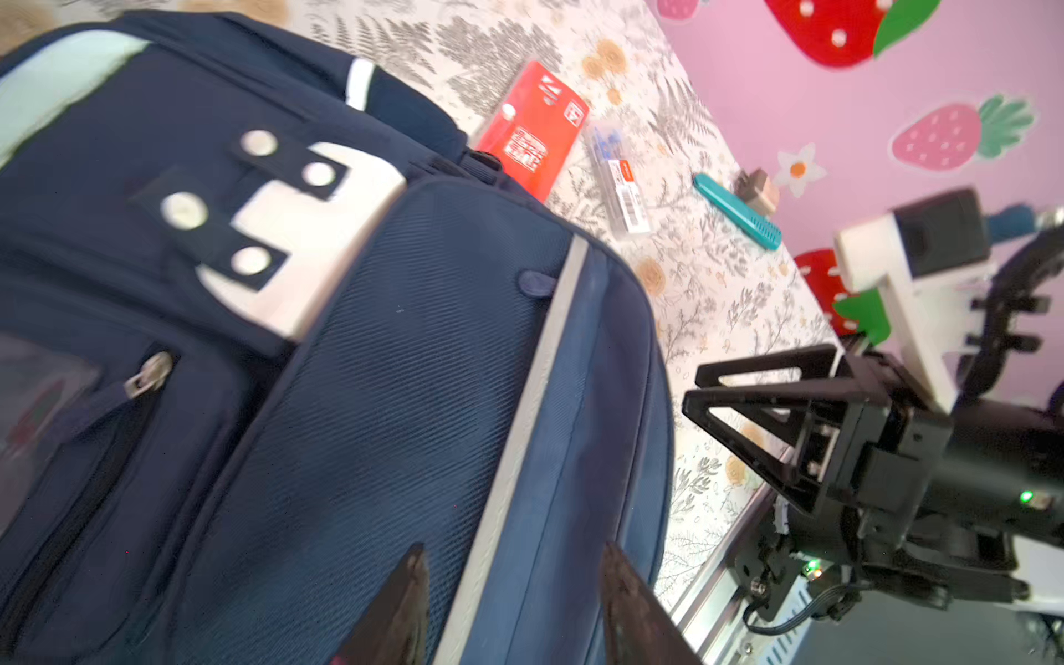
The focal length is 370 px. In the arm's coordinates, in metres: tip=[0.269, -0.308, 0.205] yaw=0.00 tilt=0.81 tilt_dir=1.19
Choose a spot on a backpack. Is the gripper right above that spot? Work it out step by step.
Backpack: at (327, 361)
Where the gripper would land: (451, 521)
Offset right in the image ~ -0.056 m
Offset up in the image ~ 0.063 m
Image right, in the arm's axes = (cos(yaw), sin(yaw)) = (cos(0.00), sin(0.00)) = (1.000, 0.000)
Image up, in the arm's axes = (-sin(yaw), cos(yaw)) = (0.000, 1.000)
Move = offset right * image right + offset up * image up = -0.056 * (1.000, 0.000) + 0.063 * (0.000, 1.000) = (-0.056, 0.063) m
Target = tip + move = (0.269, -0.308) + (-0.056, 0.063) = (0.213, -0.245) m
Length of the move = sqrt((-0.056)**2 + 0.063**2) = 0.084 m
Lined up (within 0.02 m)? 0.084 >= 0.02, so no
